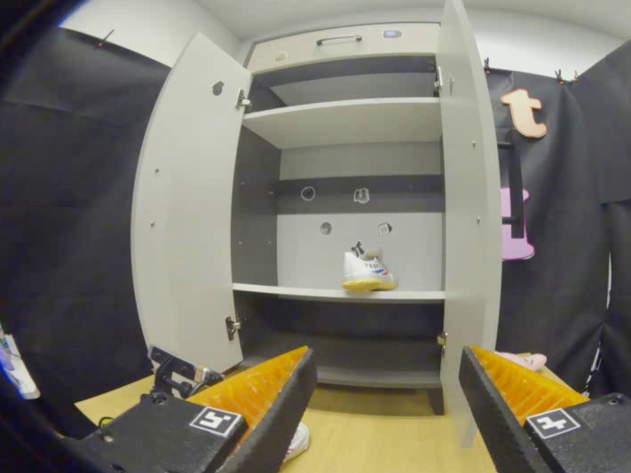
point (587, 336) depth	27.3 inches
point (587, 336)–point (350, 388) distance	39.9 inches
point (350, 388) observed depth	25.4 inches
